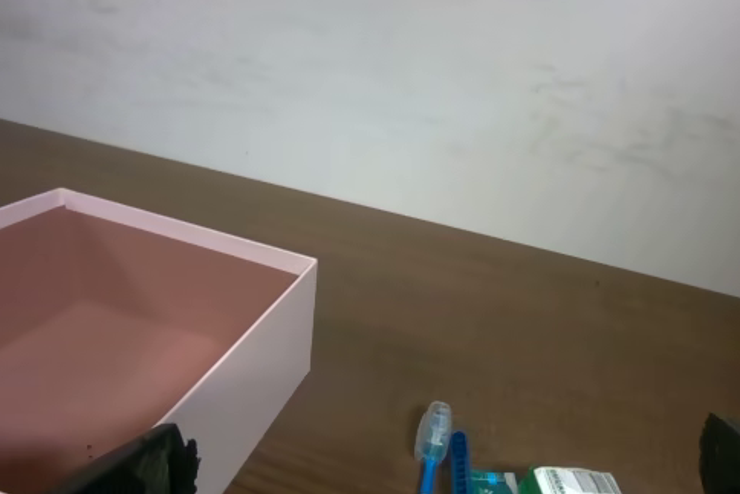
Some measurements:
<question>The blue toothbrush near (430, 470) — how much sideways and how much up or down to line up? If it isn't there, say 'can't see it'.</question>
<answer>Right: 2 millimetres and down: 162 millimetres.</answer>
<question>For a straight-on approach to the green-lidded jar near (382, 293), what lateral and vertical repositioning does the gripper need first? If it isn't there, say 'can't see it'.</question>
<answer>can't see it</answer>
